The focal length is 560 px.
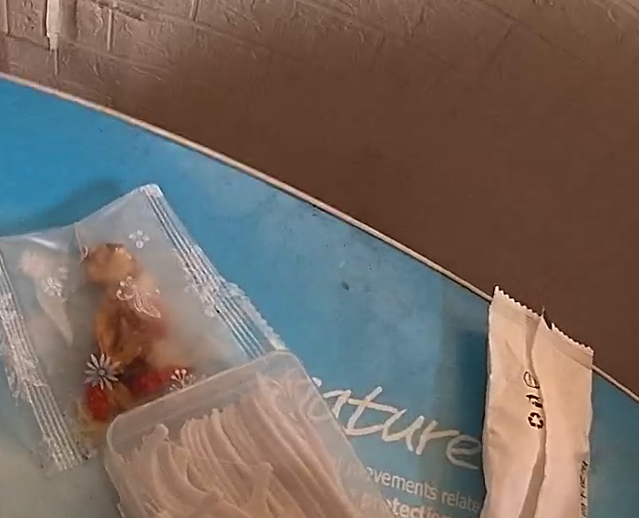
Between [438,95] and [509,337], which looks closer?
[509,337]

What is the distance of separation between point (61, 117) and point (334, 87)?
417 millimetres

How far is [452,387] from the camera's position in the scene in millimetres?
178

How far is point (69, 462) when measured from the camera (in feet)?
0.403

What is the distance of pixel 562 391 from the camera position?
178mm

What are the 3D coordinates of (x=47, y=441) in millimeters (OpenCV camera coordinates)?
(-69, 44, 124)

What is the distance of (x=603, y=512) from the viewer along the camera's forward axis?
0.169m

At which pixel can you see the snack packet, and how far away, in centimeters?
(103, 319), 14.2 centimeters

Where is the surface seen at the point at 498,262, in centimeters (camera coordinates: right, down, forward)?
(21.1, -0.3, 64.3)

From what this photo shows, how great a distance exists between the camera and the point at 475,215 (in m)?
0.614

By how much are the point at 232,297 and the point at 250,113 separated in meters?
0.519

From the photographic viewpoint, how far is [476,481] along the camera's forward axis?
16.0cm

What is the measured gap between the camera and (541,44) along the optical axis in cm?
46.1

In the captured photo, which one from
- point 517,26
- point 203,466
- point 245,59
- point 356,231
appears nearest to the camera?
point 203,466

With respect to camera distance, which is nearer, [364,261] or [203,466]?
[203,466]

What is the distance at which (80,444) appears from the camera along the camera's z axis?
126 millimetres

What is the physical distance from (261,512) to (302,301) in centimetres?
7.7

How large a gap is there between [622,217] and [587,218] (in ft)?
0.128
